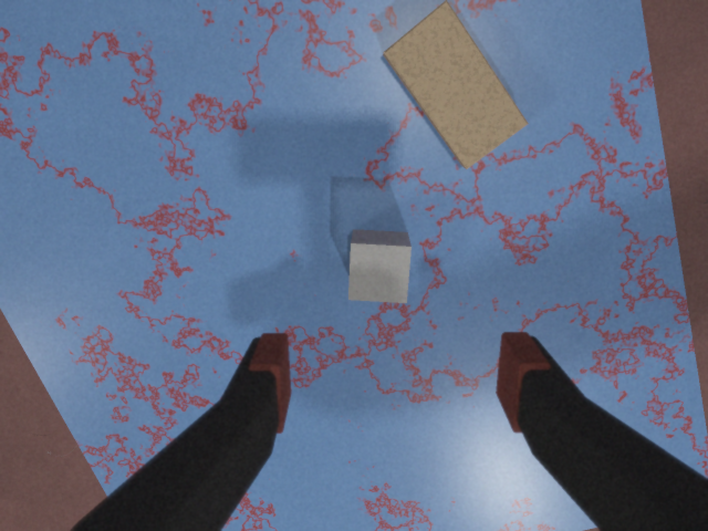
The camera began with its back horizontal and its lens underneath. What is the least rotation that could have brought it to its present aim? 18 deg.
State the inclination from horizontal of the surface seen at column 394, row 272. 0 deg.
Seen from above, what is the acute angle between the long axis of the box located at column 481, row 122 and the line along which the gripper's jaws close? 53 deg.
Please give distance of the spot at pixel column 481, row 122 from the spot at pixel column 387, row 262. 7.8 cm.
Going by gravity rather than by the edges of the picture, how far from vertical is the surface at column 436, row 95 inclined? 90 deg.
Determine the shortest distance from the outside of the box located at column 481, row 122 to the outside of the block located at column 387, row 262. 4.3 cm.
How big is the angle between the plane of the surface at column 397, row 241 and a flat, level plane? 89 deg.
